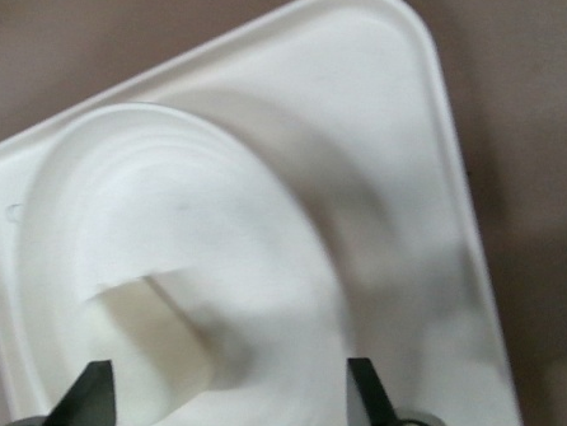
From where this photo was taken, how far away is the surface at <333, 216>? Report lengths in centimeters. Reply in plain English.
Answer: The surface at <333, 216> appears at a camera distance of 19.7 cm.
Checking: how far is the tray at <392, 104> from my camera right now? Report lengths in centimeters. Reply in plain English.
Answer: The tray at <392, 104> is at a depth of 17.9 cm.
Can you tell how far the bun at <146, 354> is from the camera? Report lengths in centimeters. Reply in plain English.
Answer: The estimated depth of the bun at <146, 354> from the camera is 21.2 cm.
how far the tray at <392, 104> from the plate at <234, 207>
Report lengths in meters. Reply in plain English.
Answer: The tray at <392, 104> and the plate at <234, 207> are 0.083 m apart.
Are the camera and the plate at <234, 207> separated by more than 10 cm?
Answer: yes
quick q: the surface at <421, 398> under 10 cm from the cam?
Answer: no
